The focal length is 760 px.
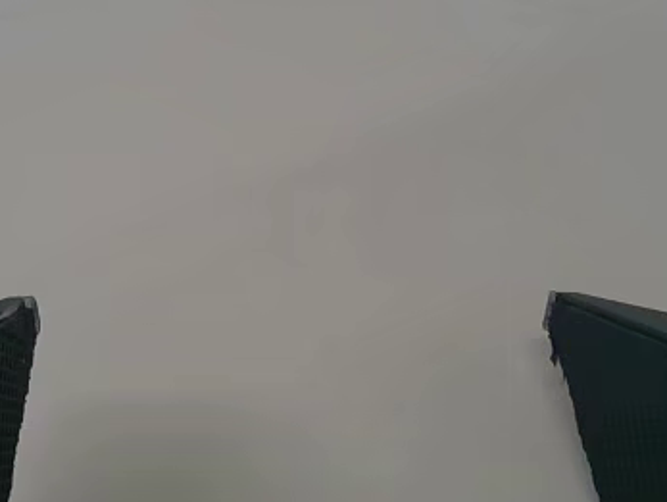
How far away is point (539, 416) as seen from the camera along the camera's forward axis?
11.2cm

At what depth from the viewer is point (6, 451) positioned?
83 millimetres

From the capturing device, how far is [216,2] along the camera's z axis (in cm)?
26.7

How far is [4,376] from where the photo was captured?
0.08 m

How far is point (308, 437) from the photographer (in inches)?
4.54
